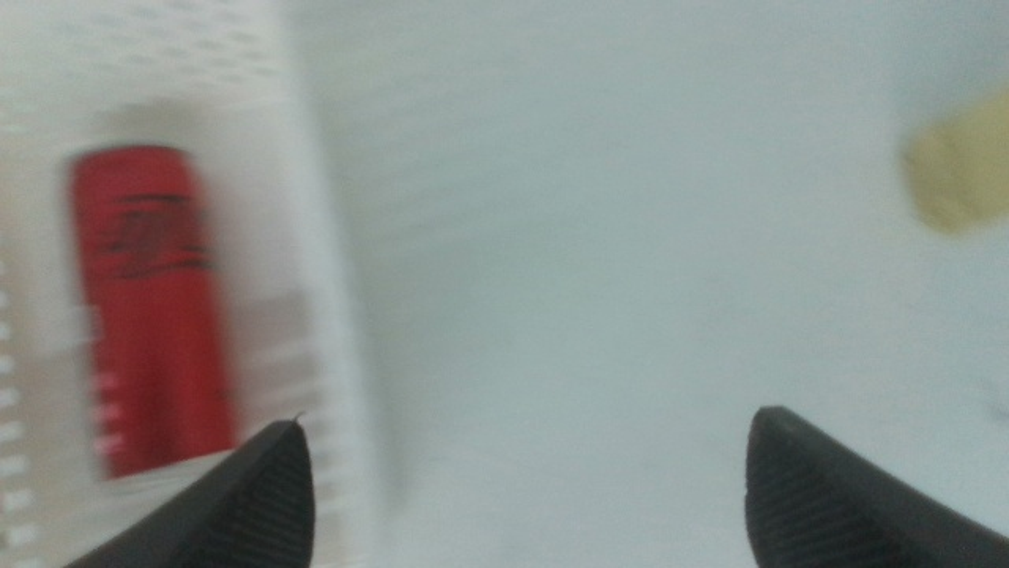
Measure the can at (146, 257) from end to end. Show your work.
Real size ≈ 14.2 cm
Endpoints: (132, 147), (172, 463)
Size in pixels = √((172 − 132)² + (463 − 147)²) = 319 px
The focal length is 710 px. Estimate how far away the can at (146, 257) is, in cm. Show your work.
Distance = focal length × real size / size in pixels = 710 × 14.2 / 319 = 31.6 cm
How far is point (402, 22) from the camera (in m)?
0.39
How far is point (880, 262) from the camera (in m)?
0.38
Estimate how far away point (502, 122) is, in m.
0.38
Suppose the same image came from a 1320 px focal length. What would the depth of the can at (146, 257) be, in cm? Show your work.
Distance = focal length × real size / size in pixels = 1320 × 14.2 / 319 = 58.8 cm
